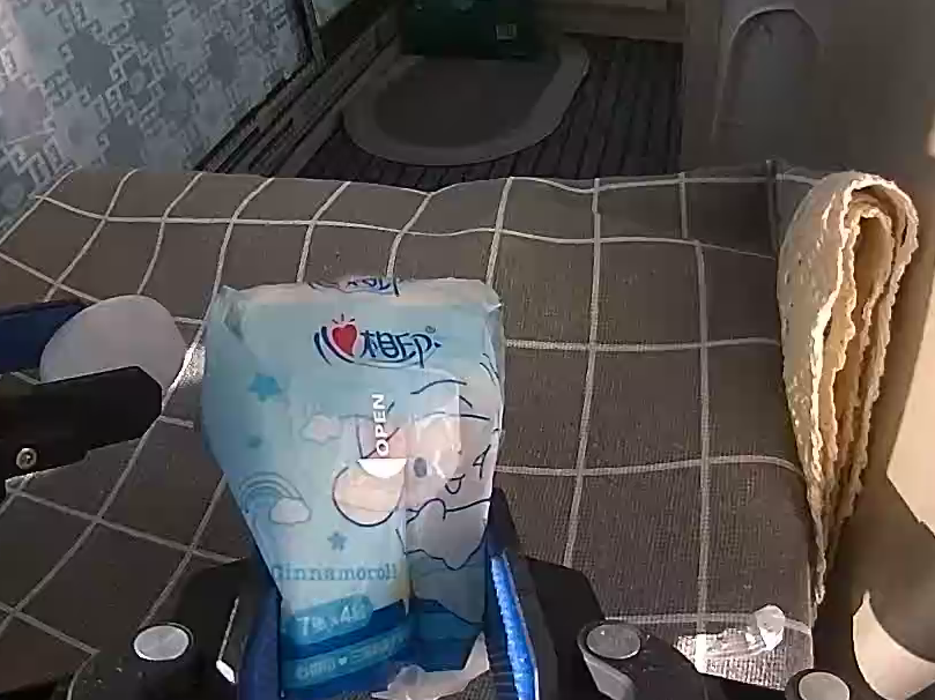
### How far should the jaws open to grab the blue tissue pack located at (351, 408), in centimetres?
4.0 cm

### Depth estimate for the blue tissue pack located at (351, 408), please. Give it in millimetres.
107 mm

